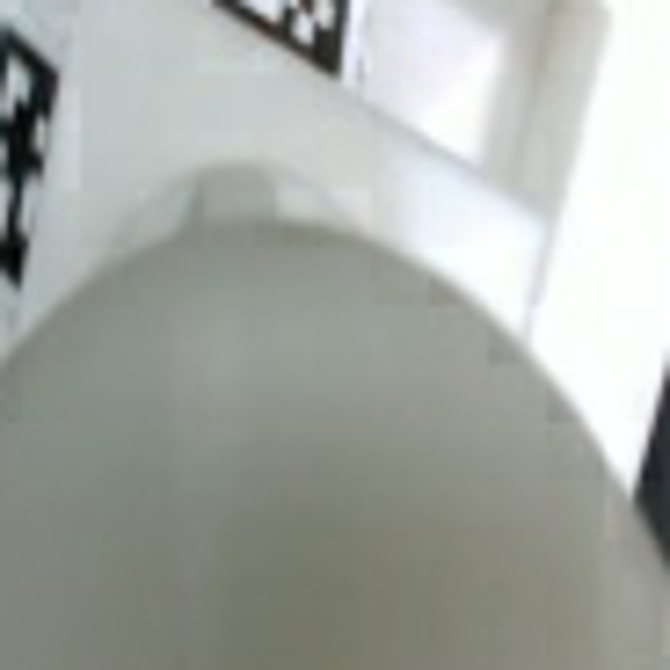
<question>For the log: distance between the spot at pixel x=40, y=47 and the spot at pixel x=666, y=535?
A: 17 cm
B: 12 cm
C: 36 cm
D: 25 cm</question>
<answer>B</answer>
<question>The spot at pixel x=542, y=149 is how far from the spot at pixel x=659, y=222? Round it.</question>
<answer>2 cm</answer>
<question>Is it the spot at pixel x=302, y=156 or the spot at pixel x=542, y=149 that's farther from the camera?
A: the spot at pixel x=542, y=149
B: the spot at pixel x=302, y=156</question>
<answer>A</answer>
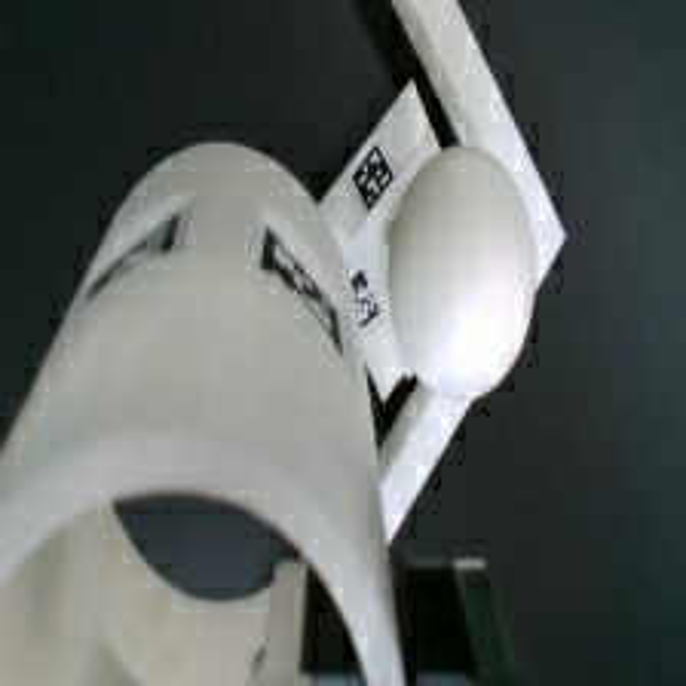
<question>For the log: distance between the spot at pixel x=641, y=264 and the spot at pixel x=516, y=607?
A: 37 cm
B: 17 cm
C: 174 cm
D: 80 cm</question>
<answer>B</answer>
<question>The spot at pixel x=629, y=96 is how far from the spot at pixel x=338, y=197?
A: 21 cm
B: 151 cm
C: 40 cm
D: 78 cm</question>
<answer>A</answer>
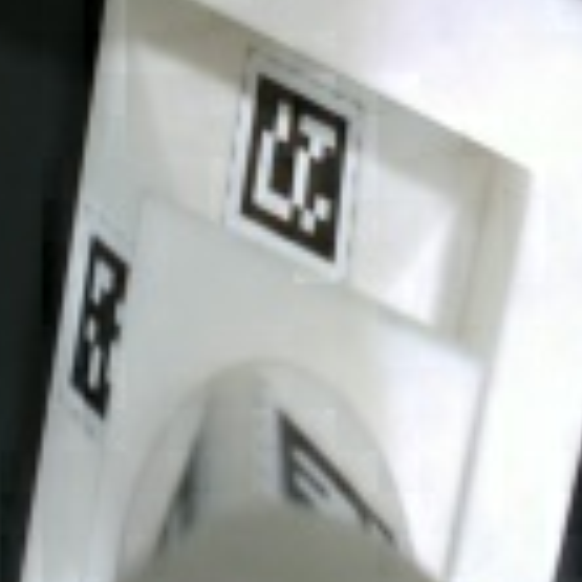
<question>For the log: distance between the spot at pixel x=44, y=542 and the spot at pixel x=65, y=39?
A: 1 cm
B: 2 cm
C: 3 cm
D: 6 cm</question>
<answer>D</answer>
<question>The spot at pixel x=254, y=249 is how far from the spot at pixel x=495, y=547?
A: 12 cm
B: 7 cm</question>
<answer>B</answer>
